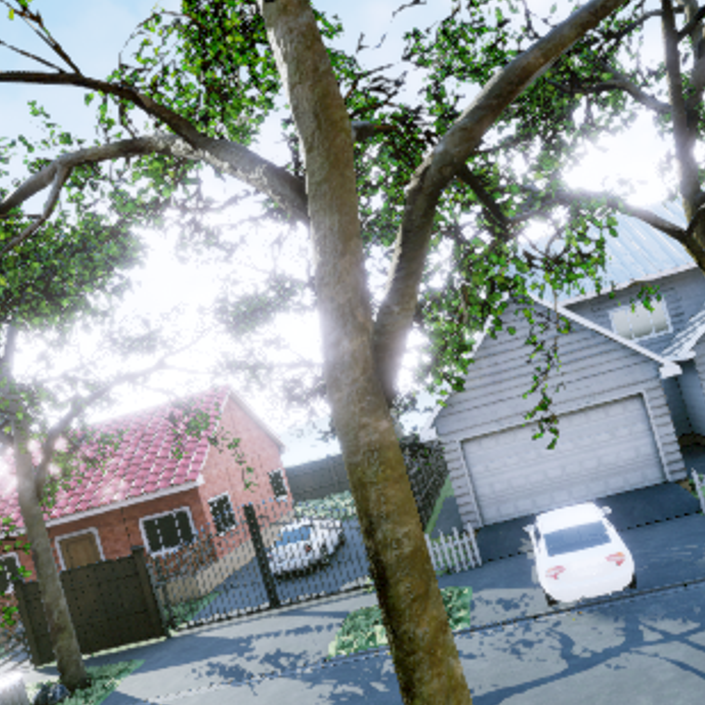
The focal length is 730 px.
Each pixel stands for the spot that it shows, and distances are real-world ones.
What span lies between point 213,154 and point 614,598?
36.5 ft

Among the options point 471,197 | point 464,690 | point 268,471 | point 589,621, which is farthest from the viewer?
point 268,471

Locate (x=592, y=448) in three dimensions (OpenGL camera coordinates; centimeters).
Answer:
(647, -263, -1945)

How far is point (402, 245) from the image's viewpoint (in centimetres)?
568

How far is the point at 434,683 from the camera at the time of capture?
17.3 ft

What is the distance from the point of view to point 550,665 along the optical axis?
1127 cm

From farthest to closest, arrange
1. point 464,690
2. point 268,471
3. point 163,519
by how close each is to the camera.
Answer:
1. point 268,471
2. point 163,519
3. point 464,690

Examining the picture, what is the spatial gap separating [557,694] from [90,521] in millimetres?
20240

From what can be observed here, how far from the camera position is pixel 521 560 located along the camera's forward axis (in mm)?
17536

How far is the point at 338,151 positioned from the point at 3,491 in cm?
2789

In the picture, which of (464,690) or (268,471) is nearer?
(464,690)

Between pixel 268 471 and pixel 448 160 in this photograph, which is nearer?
pixel 448 160

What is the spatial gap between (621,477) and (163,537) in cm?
1561

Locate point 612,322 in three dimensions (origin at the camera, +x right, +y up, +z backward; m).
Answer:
(9.64, 1.02, -26.95)

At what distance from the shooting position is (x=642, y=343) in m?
26.7

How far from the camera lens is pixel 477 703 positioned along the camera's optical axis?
1059 centimetres

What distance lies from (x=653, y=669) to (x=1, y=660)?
2019cm

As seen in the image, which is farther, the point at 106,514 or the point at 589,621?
the point at 106,514

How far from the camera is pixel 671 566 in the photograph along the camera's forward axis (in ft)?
46.6

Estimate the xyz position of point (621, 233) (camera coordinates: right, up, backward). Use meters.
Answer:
(11.02, 4.75, -29.98)

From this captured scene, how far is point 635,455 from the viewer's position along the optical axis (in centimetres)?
1924

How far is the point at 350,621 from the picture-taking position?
16.2 m

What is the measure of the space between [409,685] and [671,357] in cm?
2176
